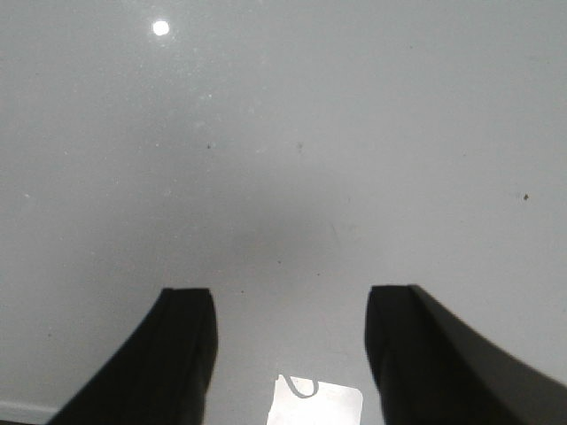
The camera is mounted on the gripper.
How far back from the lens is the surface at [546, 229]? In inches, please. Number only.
11.2
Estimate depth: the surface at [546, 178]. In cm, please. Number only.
29.0
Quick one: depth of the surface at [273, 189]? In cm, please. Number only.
27.5
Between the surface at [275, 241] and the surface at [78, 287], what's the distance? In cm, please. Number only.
11.8
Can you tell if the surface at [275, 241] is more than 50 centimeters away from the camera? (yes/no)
no
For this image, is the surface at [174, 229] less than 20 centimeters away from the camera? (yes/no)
no
